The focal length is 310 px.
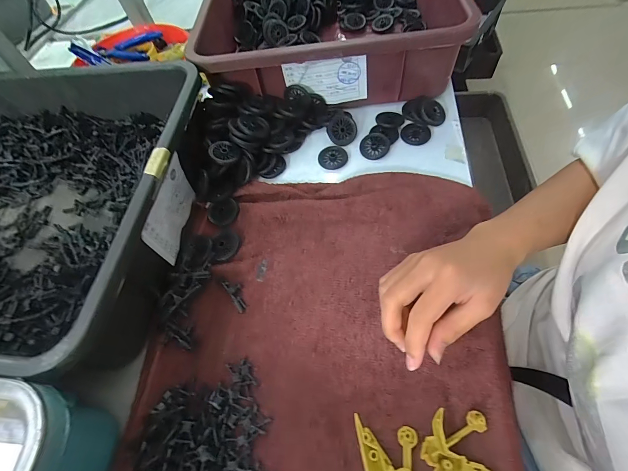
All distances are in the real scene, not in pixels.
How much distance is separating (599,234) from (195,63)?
45.6 cm

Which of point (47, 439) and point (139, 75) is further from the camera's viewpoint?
point (139, 75)

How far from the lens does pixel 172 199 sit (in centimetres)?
34.7

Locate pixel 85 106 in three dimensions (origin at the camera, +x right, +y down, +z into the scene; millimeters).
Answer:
(-328, -185, 449)

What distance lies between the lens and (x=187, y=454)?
0.816 ft

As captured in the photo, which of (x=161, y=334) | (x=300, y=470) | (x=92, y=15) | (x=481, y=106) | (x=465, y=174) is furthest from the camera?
(x=481, y=106)

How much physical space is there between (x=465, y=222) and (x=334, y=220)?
0.141m

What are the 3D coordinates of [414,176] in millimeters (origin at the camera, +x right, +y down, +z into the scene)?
(119, -70, 370)

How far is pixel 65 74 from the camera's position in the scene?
1.342 feet

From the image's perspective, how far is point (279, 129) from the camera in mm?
410

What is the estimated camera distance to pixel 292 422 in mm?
264

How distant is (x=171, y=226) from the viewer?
0.343 meters

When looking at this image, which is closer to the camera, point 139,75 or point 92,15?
point 139,75

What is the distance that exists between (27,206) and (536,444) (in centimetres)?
66.6

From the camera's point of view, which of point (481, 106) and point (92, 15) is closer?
point (92, 15)

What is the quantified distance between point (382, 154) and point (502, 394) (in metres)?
0.281

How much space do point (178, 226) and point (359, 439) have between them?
280mm

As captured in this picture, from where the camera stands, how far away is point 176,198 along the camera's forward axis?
357mm

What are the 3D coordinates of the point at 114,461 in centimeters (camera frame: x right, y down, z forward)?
(-16.6, 18.8, 26.0)

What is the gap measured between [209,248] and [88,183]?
0.215 meters

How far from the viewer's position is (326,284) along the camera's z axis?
323 millimetres

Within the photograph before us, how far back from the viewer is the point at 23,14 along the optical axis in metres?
0.682

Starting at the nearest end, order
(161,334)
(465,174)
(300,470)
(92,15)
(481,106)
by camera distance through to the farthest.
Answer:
(300,470) → (161,334) → (465,174) → (92,15) → (481,106)
